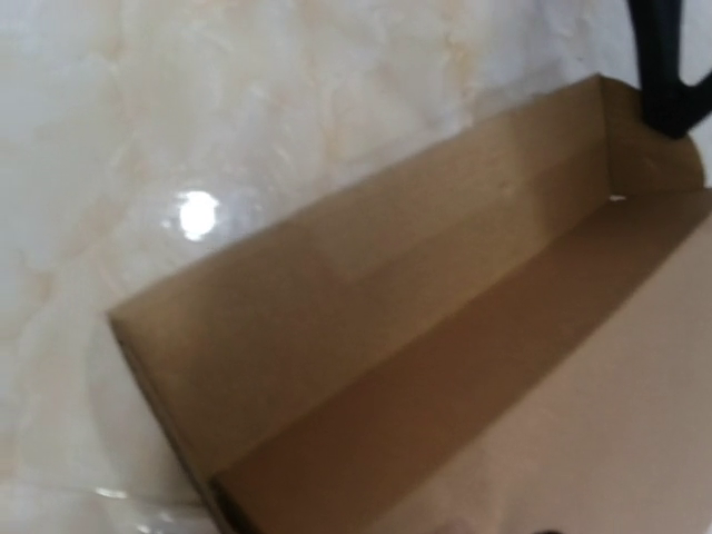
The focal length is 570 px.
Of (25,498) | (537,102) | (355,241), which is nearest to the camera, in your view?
(25,498)

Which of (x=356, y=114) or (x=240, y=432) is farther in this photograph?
(x=356, y=114)

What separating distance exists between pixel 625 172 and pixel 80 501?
0.650ft

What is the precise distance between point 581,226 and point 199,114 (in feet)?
0.419

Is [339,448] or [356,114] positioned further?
[356,114]

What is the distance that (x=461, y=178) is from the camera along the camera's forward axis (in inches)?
6.27

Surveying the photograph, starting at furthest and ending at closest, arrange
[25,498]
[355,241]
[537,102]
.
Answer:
[537,102], [355,241], [25,498]

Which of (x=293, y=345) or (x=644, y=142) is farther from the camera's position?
(x=644, y=142)

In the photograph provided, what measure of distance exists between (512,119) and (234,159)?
88mm

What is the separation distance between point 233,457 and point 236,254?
4.7 centimetres

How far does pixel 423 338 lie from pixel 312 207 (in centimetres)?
4.5

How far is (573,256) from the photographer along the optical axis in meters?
0.163

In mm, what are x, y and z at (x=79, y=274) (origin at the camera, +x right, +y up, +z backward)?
(-58, -2, -115)

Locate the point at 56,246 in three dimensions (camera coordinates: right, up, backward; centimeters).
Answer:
(-6.3, 0.4, -11.3)

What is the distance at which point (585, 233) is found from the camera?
177mm

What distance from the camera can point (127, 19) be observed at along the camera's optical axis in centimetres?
12.0

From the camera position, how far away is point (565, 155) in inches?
7.22

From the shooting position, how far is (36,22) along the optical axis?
4.32 inches

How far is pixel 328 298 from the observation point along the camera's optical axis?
0.450 feet

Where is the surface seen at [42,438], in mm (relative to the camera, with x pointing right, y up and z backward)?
(-66, -37, -110)

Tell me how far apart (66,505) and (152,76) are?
99 millimetres

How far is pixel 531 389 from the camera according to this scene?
4.40 inches

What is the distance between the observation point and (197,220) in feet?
0.423
